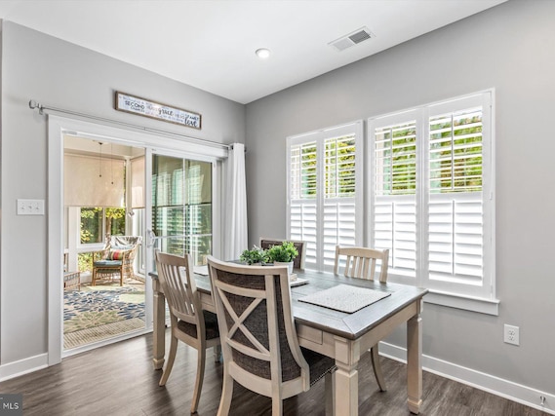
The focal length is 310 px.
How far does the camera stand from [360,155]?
2.96 m

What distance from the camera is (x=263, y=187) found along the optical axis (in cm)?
394

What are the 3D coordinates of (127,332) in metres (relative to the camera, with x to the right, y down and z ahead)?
(-1.55, 1.28, 3.12)

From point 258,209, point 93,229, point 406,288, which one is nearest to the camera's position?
point 406,288

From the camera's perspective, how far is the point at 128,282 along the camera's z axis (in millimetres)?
5246

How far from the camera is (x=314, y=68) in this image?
3171 millimetres

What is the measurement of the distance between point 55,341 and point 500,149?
3768 millimetres

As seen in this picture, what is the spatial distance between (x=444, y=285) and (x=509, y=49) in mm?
1769

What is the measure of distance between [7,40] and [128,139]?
3.66 feet

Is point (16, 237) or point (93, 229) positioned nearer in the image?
point (16, 237)

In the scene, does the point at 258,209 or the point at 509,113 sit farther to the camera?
the point at 258,209

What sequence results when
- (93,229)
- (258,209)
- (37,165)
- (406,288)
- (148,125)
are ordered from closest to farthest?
(406,288) < (37,165) < (148,125) < (258,209) < (93,229)

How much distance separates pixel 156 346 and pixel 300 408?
3.95 feet

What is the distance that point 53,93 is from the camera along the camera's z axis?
254cm

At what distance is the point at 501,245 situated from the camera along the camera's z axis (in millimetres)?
2222

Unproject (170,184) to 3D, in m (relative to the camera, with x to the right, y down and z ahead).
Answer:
(-1.23, -0.27, 3.49)

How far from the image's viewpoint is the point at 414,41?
2.66 metres

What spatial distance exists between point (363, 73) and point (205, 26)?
151cm

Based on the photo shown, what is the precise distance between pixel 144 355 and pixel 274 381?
1.79 meters

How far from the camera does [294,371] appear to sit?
1507mm

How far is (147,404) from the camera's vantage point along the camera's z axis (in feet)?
6.51

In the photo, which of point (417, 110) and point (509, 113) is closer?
point (509, 113)

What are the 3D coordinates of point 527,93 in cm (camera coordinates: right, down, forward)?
(168, -78, 214)
